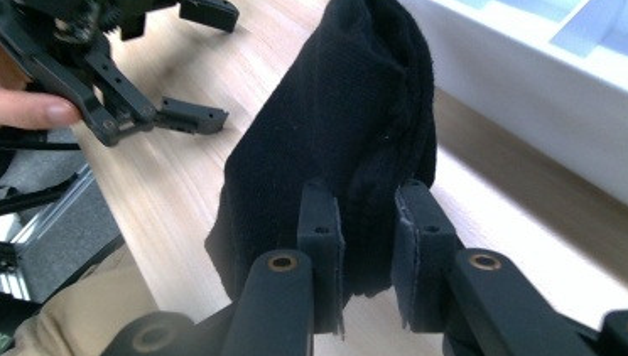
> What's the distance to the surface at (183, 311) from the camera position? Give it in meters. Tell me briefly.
Roughly 0.223 m from the viewpoint.
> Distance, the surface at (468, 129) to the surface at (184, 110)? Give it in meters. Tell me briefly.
roughly 0.167 m
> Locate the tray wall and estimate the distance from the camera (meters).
(546, 90), 0.121 m
